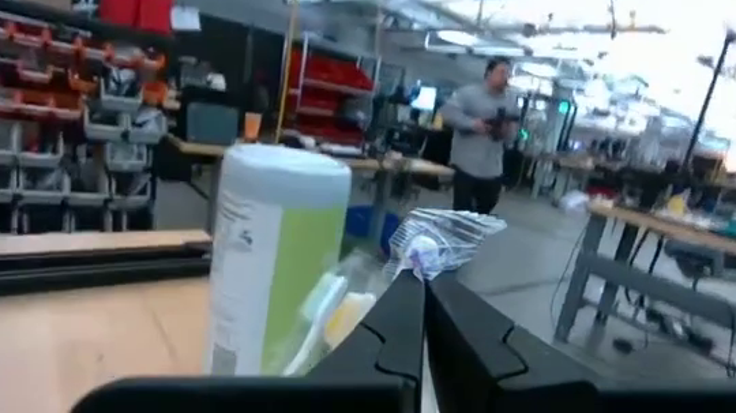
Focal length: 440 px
How much farther off is pixel (567, 210) than pixel (301, 123)?
1: 1.1 meters 2: 0.6 meters 3: 0.1 meters 4: 0.3 meters
-> 1
Guess how far pixel (151, 104) is from the lens.
1: 2.0 meters 2: 3.7 meters
-> 1
Which is the more distant of pixel (126, 364) and pixel (124, 203)?
1: pixel (124, 203) 2: pixel (126, 364)
-> 1
Please tell me the depth of pixel (232, 7) as seen from the camera.
1: 9.0 meters 2: 2.2 meters 3: 1.1 meters 4: 4.5 meters
-> 4
At what distance from the camera does pixel (723, 349) appear?
1: 0.5 meters 2: 2.1 meters 3: 1.1 meters
-> 2
How far do you reckon pixel (723, 349) is from pixel (126, 364)?
1: 1.7 meters 2: 4.2 meters 3: 2.6 meters 4: 1.1 meters
-> 3
What is the Euclidean distance between pixel (301, 123) and pixel (567, 210)?
1: 6.8 meters 2: 28.6 meters 3: 3.3 meters 4: 13.9 meters
-> 3
